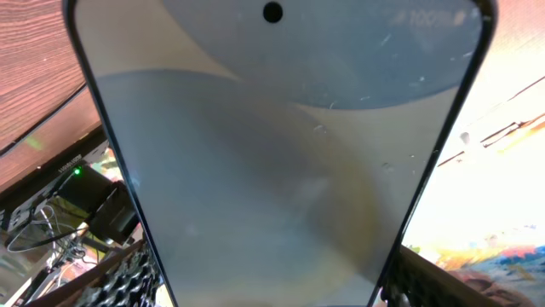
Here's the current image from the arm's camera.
1. For pixel (115, 104) and pixel (503, 256), which is farther from the camera?
Pixel (503, 256)
2. Need depth of pixel (113, 72) from the camera.
Approximately 2 inches
3. Pixel (467, 253) is how far from the camera?
Approximately 45 inches
4. Work out how far pixel (529, 179) is from the camera's viewpoint.
Approximately 36 inches
5. What distance separates pixel (419, 177) from the camera?
Approximately 3 inches
6. Looking at this photo, what's the depth of pixel (306, 193)?
Approximately 3 inches
